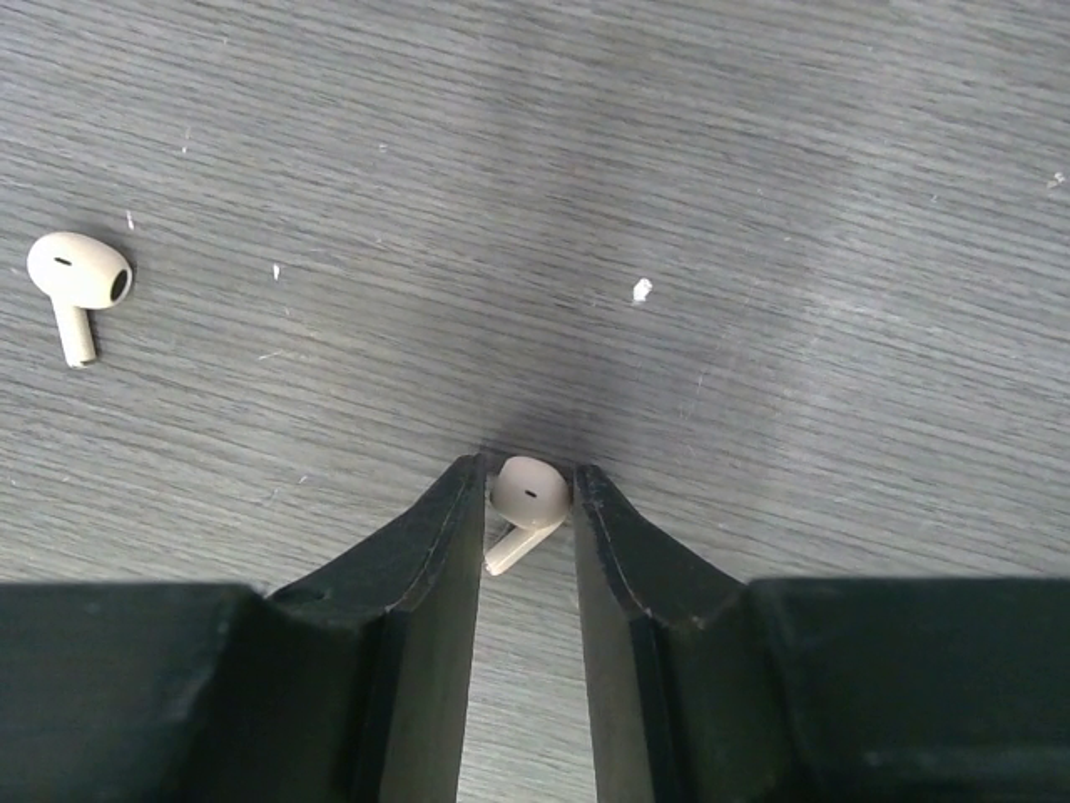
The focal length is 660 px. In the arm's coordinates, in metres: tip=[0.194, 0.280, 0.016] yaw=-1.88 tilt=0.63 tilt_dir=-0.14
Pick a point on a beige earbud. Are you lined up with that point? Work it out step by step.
Beige earbud: at (532, 491)
Going straight down, the gripper lands at: (525, 479)
Offset right in the image: about 0.003 m
Offset up in the image: about -0.001 m
Image right, in the arm's axes = (cos(yaw), sin(yaw)) = (cos(-1.88), sin(-1.88)) = (-0.304, -0.953)
Image up, in the arm's axes = (-sin(yaw), cos(yaw)) = (0.953, -0.304)
Move = offset right * image right + offset up * image up = 0.003 * (-0.304, -0.953) + (-0.001) * (0.953, -0.304) = (-0.002, -0.003) m
Target = tip + move = (0.194, 0.280) + (-0.002, -0.003) = (0.192, 0.277) m
Distance to move = sqrt((-0.002)^2 + (-0.003)^2) = 0.004 m
Lined up (within 0.02 m)? 0.004 < 0.02, so yes
